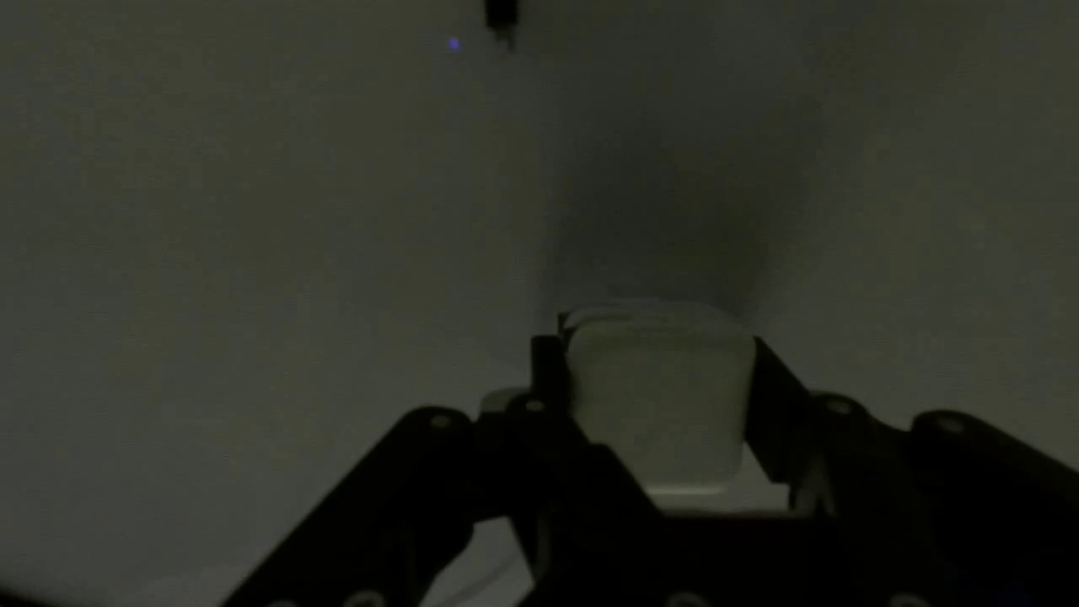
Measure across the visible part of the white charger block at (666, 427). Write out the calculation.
Physical span: about 4.9 cm
Endpoints: (657, 302), (672, 496)
Span in pixels = sqrt((672 - 657)^2 + (496 - 302)^2) = 195 px
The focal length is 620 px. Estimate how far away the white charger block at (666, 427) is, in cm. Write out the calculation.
Depth = focal length * physical span / span in pixels = 620 * 4.9 / 195 = 15.6 cm
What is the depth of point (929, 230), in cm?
17.5
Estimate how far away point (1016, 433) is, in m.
0.20
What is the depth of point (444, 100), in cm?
15.9
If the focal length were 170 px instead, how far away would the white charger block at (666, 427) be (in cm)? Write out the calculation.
Depth = focal length * physical span / span in pixels = 170 * 4.9 / 195 = 4.3 cm
